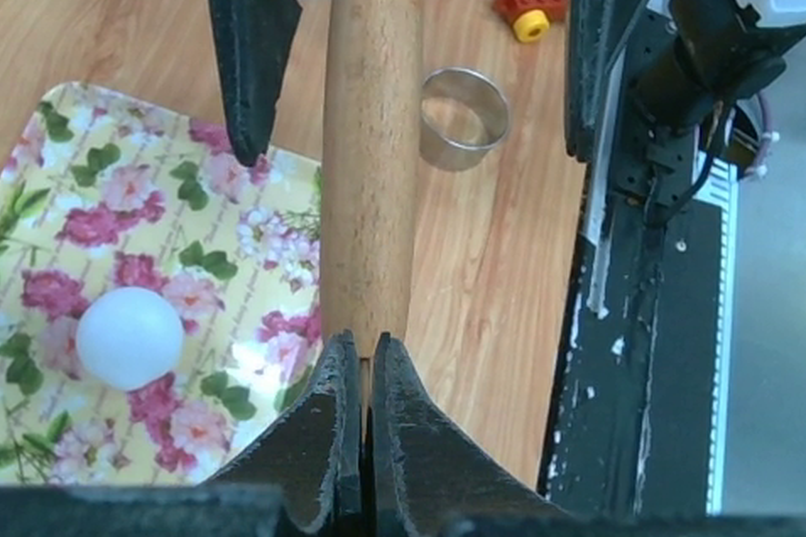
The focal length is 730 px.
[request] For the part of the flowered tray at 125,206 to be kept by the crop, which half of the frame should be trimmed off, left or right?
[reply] right
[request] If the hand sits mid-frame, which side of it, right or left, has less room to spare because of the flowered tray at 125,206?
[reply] left
